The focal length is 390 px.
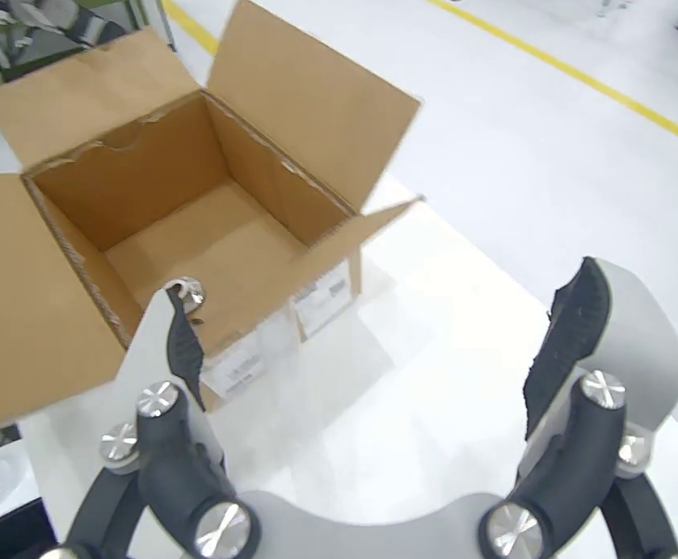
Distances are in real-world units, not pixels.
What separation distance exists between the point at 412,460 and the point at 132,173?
1.613ft

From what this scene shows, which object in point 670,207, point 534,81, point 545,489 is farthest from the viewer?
point 534,81

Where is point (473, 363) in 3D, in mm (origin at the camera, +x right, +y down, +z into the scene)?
(161, 103, 461)

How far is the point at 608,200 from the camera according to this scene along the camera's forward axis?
1.41 m

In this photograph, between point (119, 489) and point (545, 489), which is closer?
point (545, 489)

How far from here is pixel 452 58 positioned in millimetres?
1976

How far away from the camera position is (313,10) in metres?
2.26

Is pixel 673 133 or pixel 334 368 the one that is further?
pixel 673 133

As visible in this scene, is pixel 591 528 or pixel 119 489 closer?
pixel 119 489

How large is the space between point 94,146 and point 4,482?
0.59 m

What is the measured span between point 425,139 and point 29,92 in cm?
142.0

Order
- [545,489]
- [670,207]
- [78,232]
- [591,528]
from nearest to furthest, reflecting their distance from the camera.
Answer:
[545,489] < [591,528] < [78,232] < [670,207]

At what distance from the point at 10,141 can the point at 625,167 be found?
1948 millimetres

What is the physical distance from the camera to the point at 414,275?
530mm

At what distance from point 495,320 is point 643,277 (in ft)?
3.72

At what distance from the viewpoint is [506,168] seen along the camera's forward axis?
1519mm

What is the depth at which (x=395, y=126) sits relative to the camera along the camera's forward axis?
0.34 meters

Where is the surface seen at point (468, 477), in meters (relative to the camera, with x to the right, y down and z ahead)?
(0.134, 0.211, 0.399)

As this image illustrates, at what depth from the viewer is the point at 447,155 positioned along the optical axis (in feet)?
5.16

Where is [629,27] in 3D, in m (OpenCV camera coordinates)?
(1.894, -1.665, 2.176)

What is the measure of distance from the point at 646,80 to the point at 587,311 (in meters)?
2.66

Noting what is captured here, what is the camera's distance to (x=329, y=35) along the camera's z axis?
2104mm

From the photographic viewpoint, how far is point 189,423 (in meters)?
0.08
